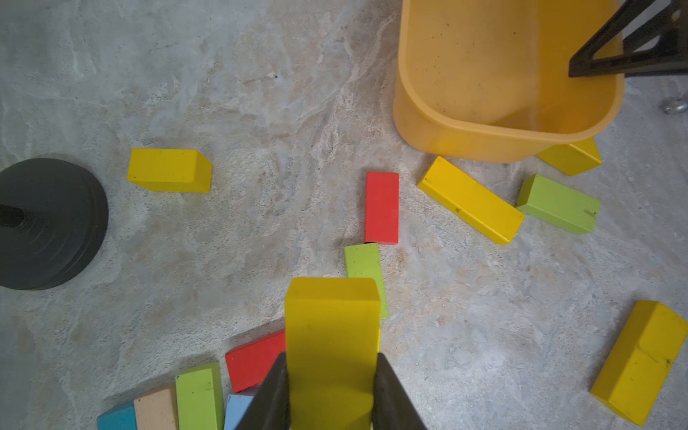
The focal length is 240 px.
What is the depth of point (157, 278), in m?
0.211
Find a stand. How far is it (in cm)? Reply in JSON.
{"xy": [54, 222], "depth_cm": 20.2}
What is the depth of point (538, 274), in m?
0.211
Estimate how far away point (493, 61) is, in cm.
23.4
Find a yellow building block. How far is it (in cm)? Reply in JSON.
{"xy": [330, 328], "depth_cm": 7.7}
